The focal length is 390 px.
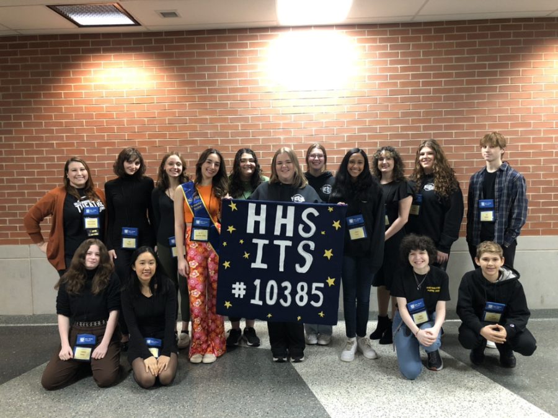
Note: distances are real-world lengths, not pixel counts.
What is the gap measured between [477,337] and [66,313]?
3108 mm

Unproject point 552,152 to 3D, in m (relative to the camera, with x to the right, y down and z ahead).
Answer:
(2.90, -0.60, 4.10)

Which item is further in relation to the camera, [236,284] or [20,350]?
[20,350]

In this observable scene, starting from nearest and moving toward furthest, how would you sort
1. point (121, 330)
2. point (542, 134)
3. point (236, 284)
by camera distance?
point (236, 284) < point (121, 330) < point (542, 134)

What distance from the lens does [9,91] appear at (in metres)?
4.20

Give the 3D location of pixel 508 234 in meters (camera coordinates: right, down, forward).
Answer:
(2.03, 0.23, 3.42)

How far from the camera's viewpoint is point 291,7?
370 cm

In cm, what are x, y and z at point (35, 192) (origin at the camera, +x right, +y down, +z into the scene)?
(-267, -18, 425)

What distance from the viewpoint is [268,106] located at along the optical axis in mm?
4137

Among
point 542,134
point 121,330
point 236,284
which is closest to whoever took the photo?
point 236,284

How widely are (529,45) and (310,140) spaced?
248 cm

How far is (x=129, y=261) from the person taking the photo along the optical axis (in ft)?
11.0

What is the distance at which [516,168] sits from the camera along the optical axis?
413 centimetres

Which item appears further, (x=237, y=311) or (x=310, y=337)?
(x=310, y=337)

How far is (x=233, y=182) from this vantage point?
3350mm

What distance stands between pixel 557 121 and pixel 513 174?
4.10ft

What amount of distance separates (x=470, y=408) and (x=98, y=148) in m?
4.10

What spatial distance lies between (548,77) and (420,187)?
2.06m

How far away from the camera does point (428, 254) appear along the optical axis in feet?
9.82

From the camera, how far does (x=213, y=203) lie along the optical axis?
120 inches

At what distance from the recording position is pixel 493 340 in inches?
112

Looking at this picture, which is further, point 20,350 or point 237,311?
point 20,350

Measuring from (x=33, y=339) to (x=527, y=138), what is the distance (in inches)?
214
